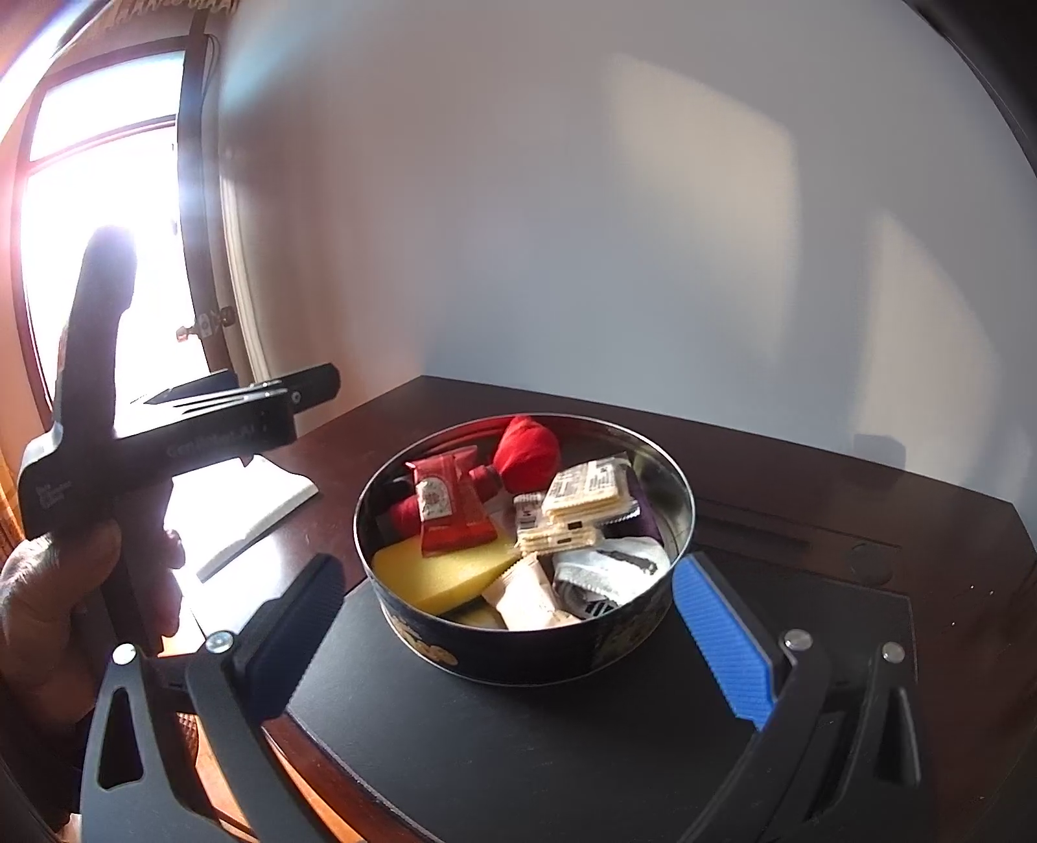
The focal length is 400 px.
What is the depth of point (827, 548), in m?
0.300
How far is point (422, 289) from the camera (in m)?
0.708
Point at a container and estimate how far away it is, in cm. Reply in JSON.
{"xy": [502, 657], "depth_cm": 20.1}
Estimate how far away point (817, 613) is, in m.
0.241
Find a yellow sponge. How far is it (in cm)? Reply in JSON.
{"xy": [437, 583], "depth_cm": 26.5}
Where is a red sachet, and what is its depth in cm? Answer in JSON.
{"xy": [455, 522], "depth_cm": 29.3}
